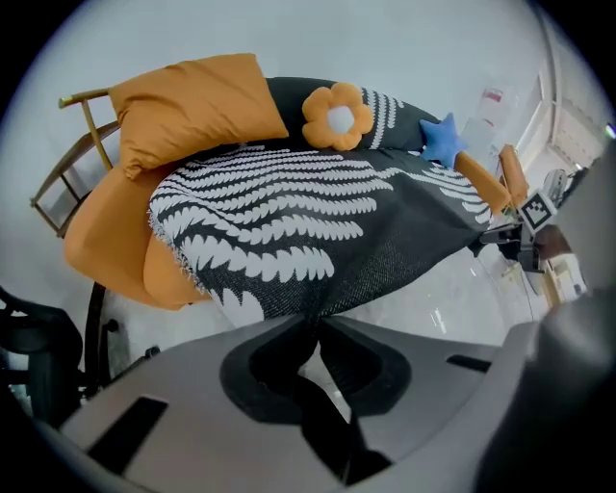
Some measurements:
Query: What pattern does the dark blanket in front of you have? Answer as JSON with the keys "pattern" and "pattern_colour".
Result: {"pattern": "leafy, fern-like fronds", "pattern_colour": "white"}
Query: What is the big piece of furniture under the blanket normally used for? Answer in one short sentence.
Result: It is a sofa, normally used for sitting or lounging on.
Query: Hey, which is nearer the camera, pixel [334, 116] or pixel [201, 126]?
Result: pixel [201, 126]
Query: I want to know how far pixel [277, 133] is from the camera. Answer in centimeters. No need to be exact.
Result: 42
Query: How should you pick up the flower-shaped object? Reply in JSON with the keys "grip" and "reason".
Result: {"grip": "pinch one of the petals gently but firmly", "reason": "it looks soft and will squash as the jaws close"}
Query: Please tell me the depth of the flower cushion at [337, 116] as seen from the camera. Answer in centimeters. No need to be exact.
Result: 45
